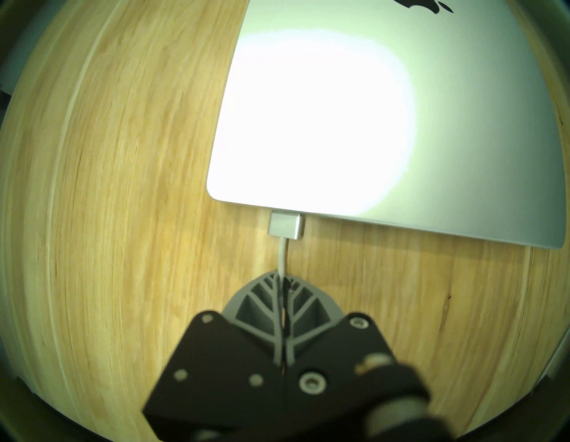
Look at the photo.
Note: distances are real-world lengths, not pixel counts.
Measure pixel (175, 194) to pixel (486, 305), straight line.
20.1 cm

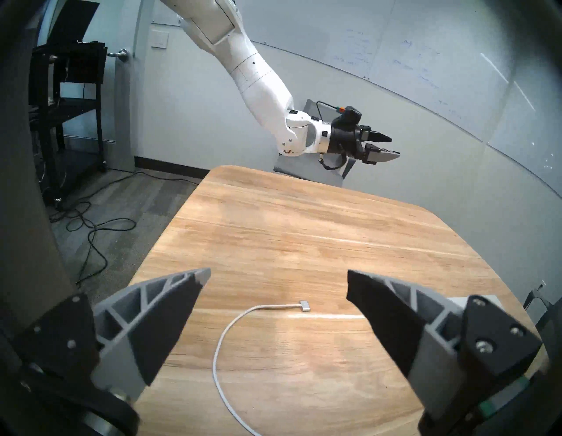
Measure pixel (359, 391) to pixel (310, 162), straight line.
155.3 cm

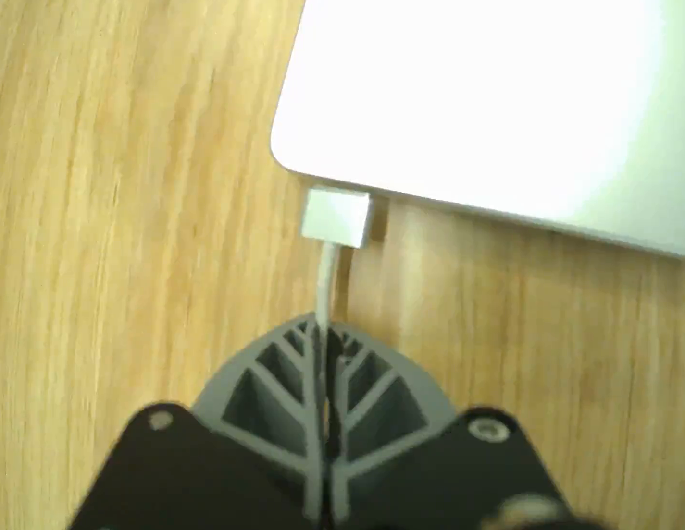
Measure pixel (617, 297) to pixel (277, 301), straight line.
8.9 cm

